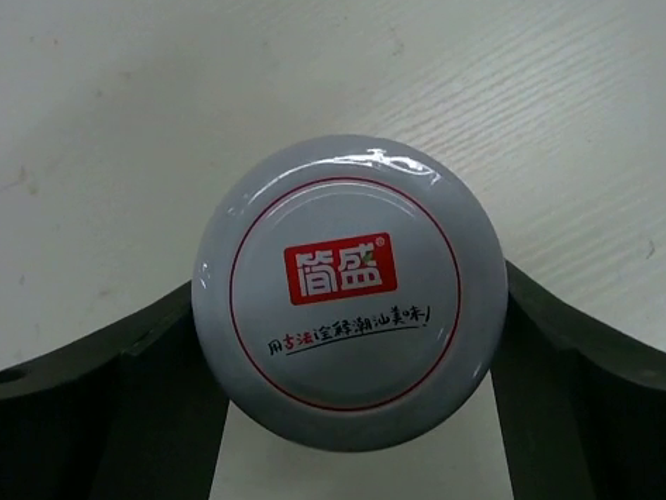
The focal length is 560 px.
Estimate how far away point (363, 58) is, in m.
0.20
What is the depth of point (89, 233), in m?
0.21
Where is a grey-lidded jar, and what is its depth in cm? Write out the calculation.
Position in the image: (348, 292)
Edge pixels: (300, 441), (398, 144)
Size in the image = √((398 − 300)² + (441 − 144)²) = 313 px
Actual size ≈ 5.7 cm
Depth = focal length × actual size / size in the image = 560 × 5.7 / 313 = 10.2 cm
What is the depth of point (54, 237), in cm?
21.3
